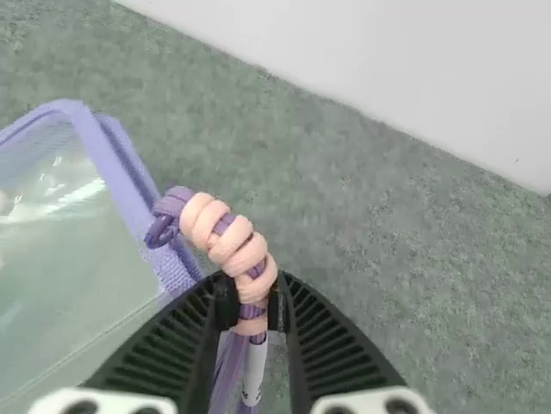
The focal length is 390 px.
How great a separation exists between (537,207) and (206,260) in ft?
1.26

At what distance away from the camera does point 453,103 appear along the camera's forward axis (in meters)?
0.39

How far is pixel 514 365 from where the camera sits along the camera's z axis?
0.33m

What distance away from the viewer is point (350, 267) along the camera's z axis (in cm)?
31.4

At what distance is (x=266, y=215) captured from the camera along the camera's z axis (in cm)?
31.0

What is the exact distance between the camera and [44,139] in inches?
7.45

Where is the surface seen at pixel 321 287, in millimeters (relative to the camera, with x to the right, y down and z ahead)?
(29, 61, 297)

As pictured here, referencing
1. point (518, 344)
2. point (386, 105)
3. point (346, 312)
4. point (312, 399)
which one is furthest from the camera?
point (386, 105)

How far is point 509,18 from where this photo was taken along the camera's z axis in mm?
314

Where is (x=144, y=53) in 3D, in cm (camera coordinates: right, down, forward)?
(-12.4, -13.7, 34.6)

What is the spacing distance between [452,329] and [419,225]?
0.09m

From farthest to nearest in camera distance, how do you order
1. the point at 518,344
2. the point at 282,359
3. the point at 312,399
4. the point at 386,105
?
the point at 386,105, the point at 518,344, the point at 282,359, the point at 312,399

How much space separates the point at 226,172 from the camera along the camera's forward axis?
0.32m

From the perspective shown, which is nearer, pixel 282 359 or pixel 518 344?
pixel 282 359

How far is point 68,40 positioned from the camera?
1.059 ft

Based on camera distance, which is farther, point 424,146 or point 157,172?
point 424,146

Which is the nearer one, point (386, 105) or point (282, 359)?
point (282, 359)

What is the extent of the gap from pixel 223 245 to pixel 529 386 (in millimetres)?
336

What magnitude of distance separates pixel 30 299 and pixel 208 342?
0.572 feet

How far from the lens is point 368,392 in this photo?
0.246 ft

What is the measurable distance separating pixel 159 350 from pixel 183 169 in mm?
230

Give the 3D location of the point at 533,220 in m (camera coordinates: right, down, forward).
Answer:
(0.274, 0.014, 0.428)

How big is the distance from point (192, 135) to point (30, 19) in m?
0.17
